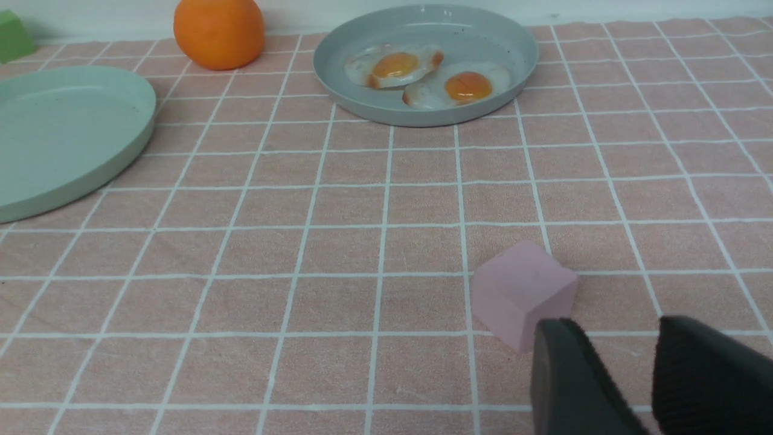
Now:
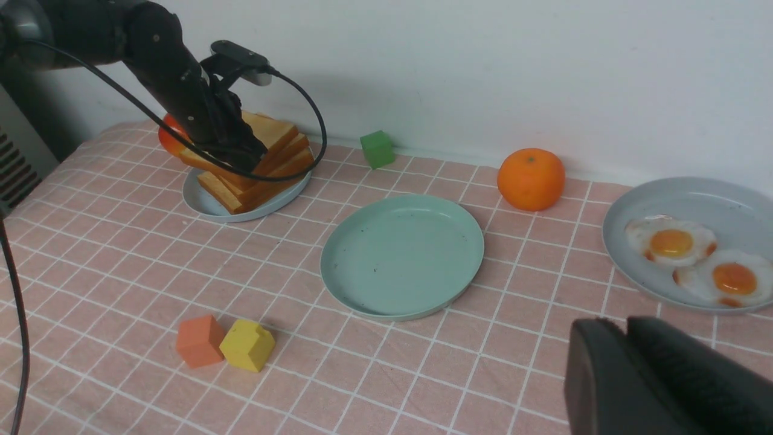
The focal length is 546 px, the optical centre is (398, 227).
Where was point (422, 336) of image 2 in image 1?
[62, 229]
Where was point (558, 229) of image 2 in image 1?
[264, 81]
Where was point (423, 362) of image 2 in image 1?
[61, 260]
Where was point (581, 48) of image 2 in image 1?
out of view
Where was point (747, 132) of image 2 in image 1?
out of view
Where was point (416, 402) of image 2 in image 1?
[45, 314]
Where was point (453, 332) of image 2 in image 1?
[114, 214]
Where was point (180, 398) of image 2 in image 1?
out of view
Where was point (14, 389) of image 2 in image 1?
out of view
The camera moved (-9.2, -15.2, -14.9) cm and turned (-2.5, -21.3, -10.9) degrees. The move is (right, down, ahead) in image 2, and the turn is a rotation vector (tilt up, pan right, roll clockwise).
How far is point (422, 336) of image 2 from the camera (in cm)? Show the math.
Match in image 1: (62, 229)
Lens distortion: small
Corrected for the turn = (62, 229) rotated by (2.5, 21.3, 10.9) degrees = (304, 169)
Shift in y = 169 - 336 = -167 px
Pixels from centre = 169 - 227 = -58 px
Depth = (focal length * move down - pixels from centre * move ahead) / shift = (546 * (-15.2) - (-58) * (-14.9)) / (-167) = (-8299.2 - 864.2) / (-167) = -9163.4 / (-167) = 54.9 cm
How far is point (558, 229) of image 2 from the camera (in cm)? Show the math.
Match in image 1: (264, 81)
Lens distortion: small
Corrected for the turn = (264, 81) rotated by (2.5, 21.3, 10.9) degrees = (501, 53)
Shift in y = 53 - 229 = -176 px
Pixels from centre = 53 - 227 = -174 px
Depth = (focal length * move down - pixels from centre * move ahead) / shift = (546 * (-15.2) - (-174) * (-14.9)) / (-176) = (-8299.2 - 2592.6) / (-176) = -10891.8 / (-176) = 61.9 cm
